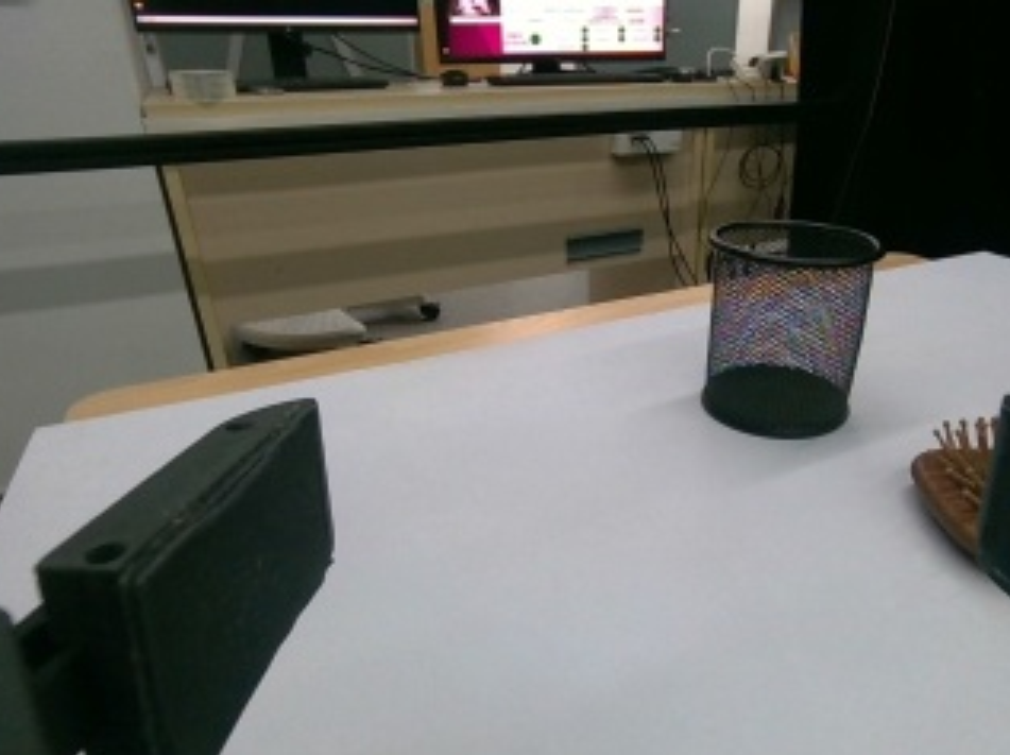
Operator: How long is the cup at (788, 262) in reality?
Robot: Approx. 126 mm.
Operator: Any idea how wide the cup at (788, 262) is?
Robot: Approx. 76 mm.
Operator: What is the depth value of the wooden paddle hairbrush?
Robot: Approx. 306 mm.
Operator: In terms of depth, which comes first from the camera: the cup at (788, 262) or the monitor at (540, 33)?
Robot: The cup.
